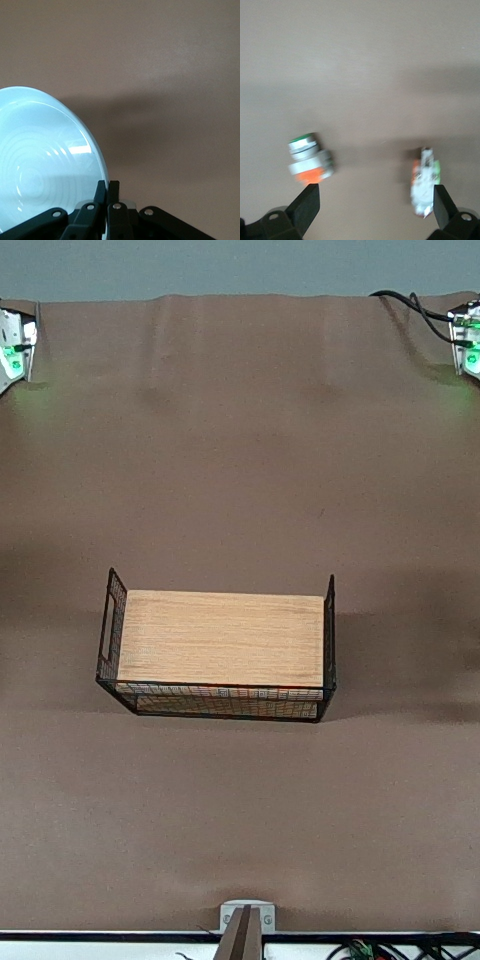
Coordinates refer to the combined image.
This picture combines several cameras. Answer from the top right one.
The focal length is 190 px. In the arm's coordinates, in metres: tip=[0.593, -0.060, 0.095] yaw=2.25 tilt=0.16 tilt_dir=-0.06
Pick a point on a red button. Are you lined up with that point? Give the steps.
Red button: pixel (308, 159)
Spot straight below the gripper: (389, 153)
Error right in the picture ≈ -0.099 m
Error up in the picture ≈ 0.000 m
Picture right, in the arm's axes = (cos(yaw), sin(yaw)) = (cos(2.25), sin(2.25)) = (-0.628, 0.778)
Picture up, in the arm's axes = (-sin(yaw), cos(yaw)) = (-0.778, -0.628)
Move = error right × picture right + error up × picture up = -0.099 × (-0.628, 0.778) + 0.000 × (-0.778, -0.628) = (0.062, -0.077) m
Goal = tip + move = (0.593, -0.060) + (0.062, -0.077) = (0.655, -0.137) m
Distance to move = √(0.062² + (-0.077)²) = 0.099 m
Lined up (within 0.02 m)? 0.099 ≥ 0.02, so no
